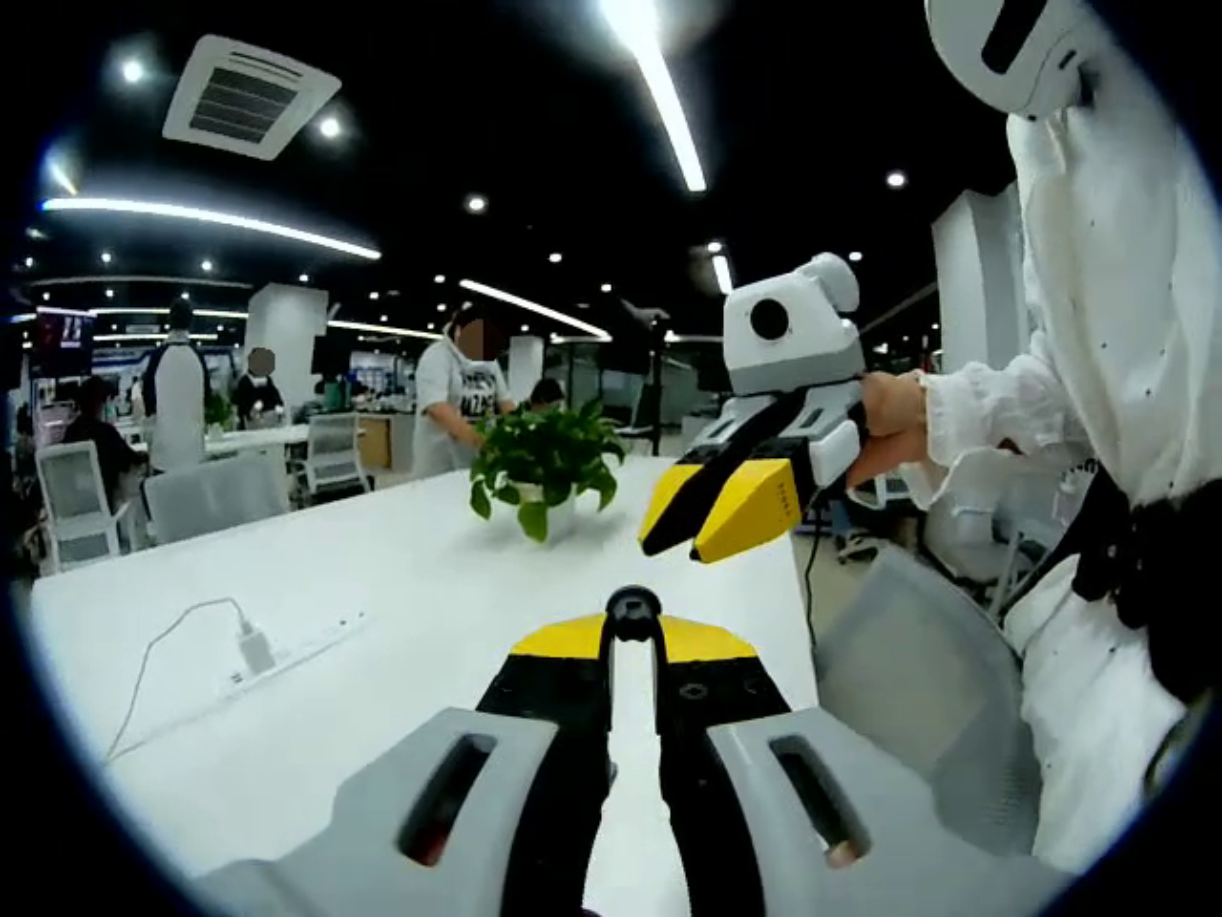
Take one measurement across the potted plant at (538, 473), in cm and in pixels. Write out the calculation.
Actual span ~ 29.1 cm
Edges: (472, 479), (609, 468)
Span in pixels = sqrt((609 - 472)**2 + (479 - 468)**2) = 137 px
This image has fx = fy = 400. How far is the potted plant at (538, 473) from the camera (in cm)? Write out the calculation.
Depth = focal length * actual span / span in pixels = 400 * 29.1 / 137 = 85.0 cm
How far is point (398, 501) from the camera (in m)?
1.029
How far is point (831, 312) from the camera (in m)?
0.189
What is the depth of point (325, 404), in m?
3.076
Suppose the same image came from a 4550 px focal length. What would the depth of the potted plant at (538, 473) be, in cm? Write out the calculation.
Depth = focal length * actual span / span in pixels = 4550 * 29.1 / 137 = 966.5 cm
